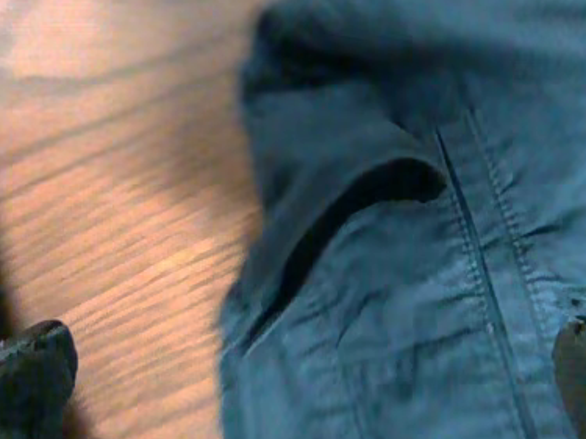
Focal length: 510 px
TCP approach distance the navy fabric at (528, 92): 4.0 in.
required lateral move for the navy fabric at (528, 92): Right.
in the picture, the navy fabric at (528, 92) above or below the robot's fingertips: Above.
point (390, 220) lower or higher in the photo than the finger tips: Higher.
